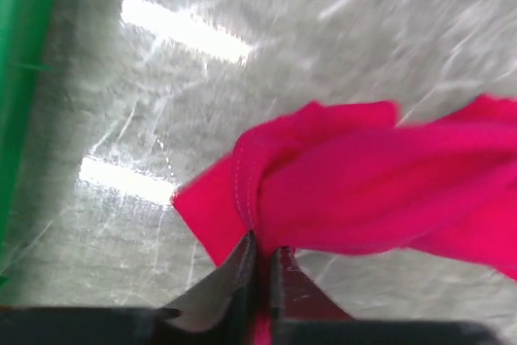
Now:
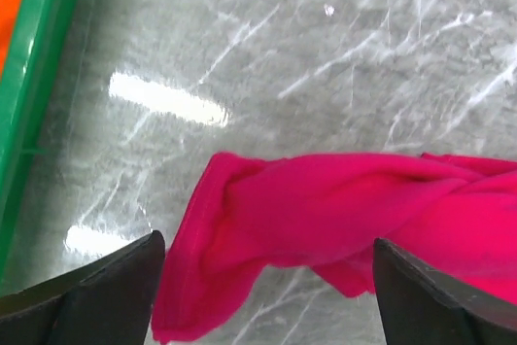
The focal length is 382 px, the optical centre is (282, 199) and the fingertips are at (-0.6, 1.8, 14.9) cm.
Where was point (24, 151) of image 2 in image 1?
[25, 66]
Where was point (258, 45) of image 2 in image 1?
out of view
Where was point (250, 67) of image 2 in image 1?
out of view
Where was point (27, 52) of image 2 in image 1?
out of view
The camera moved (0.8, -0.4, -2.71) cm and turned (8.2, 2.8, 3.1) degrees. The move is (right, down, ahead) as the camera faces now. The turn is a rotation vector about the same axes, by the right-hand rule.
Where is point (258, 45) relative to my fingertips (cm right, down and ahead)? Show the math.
In image 1: out of view, so can't triangulate
Depth by eye: about 24.5 cm
Right of the camera = (x - centre x) * depth / focal length = (258 - 282) * 24.5 / 382 = -1.5 cm
Down from the camera = (y - centre y) * depth / focal length = (45 - 199) * 24.5 / 382 = -9.9 cm
Offset = (right, down, depth) - fingertips = (-1.5, -9.9, 24.5) - (-0.6, 1.8, 14.9) = (-0.9, -11.7, 9.6) cm
Is that point where the fingertips would close? no
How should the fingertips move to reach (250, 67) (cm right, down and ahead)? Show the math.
In image 1: out of view, so can't triangulate
Depth by eye: about 24.6 cm
Right of the camera = (x - centre x) * depth / focal length = (250 - 282) * 24.6 / 382 = -2.1 cm
Down from the camera = (y - centre y) * depth / focal length = (67 - 199) * 24.6 / 382 = -8.5 cm
Offset = (right, down, depth) - fingertips = (-2.1, -8.5, 24.6) - (-0.6, 1.8, 14.9) = (-1.5, -10.3, 9.7) cm
Is that point where the fingertips would close? no
